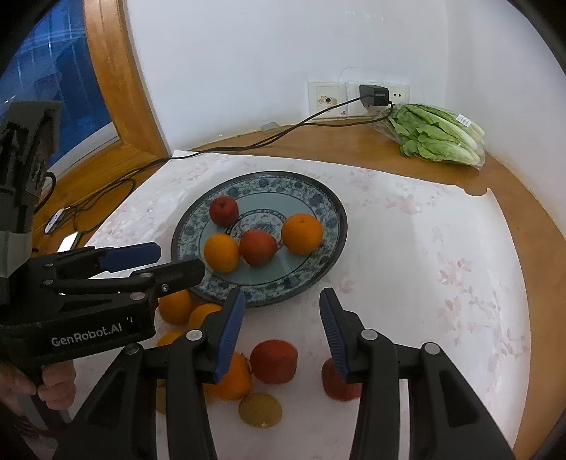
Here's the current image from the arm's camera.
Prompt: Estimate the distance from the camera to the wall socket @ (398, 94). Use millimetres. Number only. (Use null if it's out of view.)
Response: 394

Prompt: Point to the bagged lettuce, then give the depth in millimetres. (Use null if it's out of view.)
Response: (438, 136), 273 mm

